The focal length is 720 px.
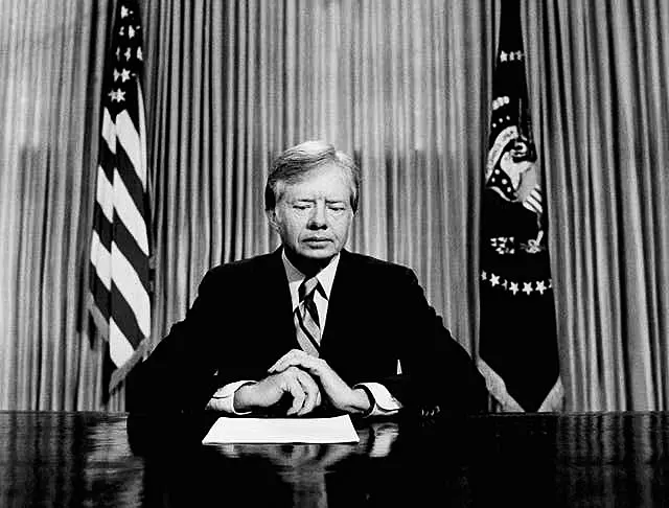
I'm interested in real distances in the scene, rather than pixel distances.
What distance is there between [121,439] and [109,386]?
2.45 metres

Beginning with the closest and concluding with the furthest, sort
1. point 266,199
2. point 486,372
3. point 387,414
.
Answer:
point 387,414 < point 266,199 < point 486,372

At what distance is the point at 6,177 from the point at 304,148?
2.31 meters

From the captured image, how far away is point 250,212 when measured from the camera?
11.7 ft

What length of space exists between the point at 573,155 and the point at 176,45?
6.61 feet

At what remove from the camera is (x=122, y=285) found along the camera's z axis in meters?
3.37

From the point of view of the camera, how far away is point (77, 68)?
368 centimetres

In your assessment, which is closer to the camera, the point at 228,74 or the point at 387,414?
the point at 387,414

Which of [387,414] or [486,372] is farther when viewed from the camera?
[486,372]

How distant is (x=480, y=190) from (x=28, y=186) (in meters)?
2.27

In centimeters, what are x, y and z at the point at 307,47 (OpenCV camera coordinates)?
(-13, -104, 364)

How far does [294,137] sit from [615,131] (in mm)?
1529

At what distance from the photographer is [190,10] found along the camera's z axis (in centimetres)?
367

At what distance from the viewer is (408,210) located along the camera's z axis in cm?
347

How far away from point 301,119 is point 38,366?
180 centimetres

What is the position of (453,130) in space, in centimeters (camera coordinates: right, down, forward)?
(57, -60, 348)

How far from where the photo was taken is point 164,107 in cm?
362

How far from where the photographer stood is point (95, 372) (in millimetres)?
3539

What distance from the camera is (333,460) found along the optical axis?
86 centimetres

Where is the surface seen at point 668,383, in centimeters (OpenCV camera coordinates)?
(149, 58, 323)

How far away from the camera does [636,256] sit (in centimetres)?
325

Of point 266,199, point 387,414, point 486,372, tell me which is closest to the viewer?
point 387,414

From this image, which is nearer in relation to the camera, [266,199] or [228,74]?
[266,199]
